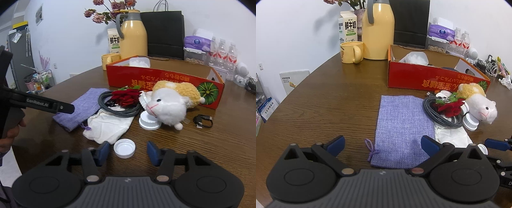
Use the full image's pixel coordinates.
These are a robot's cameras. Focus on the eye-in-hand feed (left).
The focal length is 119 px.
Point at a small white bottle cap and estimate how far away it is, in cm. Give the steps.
Pixel: (124, 150)
Edge pixels: (113, 148), (135, 148)
Size in pixels = 135 - 113 = 22 px
Physical size: about 3.0 cm
Distance from the camera = focal length * physical size / size in pixels = 119 * 3.0 / 22 = 16.2 cm
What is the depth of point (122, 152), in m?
0.155
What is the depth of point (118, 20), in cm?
39.2
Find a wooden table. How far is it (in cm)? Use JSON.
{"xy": [208, 144], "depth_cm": 16.0}
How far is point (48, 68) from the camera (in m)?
1.503
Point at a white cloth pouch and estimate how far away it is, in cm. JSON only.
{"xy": [110, 126], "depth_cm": 19.6}
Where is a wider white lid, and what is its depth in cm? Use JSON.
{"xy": [148, 122], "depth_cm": 19.3}
